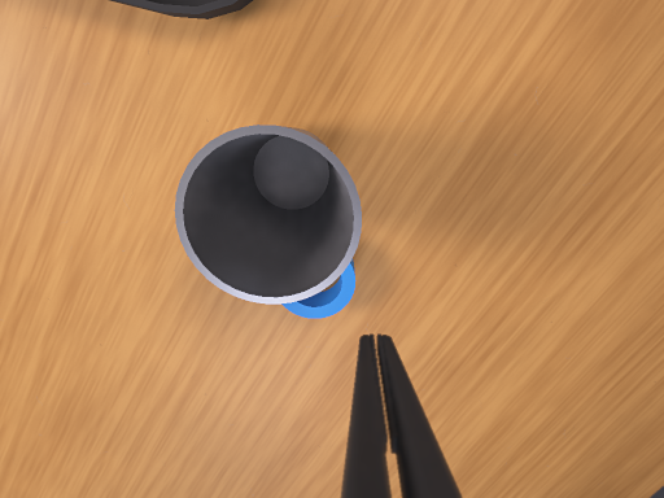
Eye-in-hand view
The depth of the cup at [269, 214] is 23.8 cm.
Looking through the camera, pixel [398, 90] is about 23.2 cm away.
The distance between the lens and pixel [136, 387] is 30.3 cm.
